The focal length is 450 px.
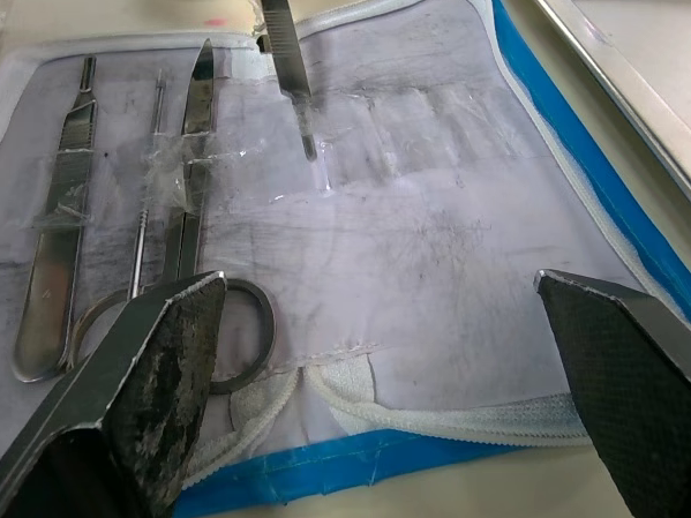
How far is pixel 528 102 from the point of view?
0.137 metres

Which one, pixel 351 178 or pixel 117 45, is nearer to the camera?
pixel 351 178

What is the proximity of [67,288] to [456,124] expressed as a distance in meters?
0.111

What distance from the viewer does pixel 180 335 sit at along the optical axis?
0.073 metres

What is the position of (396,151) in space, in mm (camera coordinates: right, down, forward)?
(14, -30, 126)

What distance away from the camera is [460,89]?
0.141 m

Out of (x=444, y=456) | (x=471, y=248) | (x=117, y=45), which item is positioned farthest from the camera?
(x=117, y=45)

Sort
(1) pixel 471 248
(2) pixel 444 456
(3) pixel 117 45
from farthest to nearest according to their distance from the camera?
(3) pixel 117 45
(1) pixel 471 248
(2) pixel 444 456

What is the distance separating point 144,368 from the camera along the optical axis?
6.2 cm

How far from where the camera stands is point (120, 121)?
0.134 meters

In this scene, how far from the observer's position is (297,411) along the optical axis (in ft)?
0.297

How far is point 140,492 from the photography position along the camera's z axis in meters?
0.060

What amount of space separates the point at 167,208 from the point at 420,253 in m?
0.065

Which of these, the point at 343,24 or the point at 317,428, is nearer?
the point at 317,428

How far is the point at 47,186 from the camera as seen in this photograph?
0.121 metres

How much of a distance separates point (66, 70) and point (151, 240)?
85mm

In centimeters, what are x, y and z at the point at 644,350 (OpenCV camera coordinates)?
(4.4, 1.3, 6.6)

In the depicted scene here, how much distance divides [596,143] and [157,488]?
0.135 metres

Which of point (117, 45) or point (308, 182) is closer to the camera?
point (308, 182)

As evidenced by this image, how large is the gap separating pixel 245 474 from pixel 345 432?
0.067 ft

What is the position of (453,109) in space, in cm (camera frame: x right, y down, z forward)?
(3.2, -4.5, 13.5)

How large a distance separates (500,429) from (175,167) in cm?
10.2

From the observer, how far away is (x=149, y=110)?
13.8cm
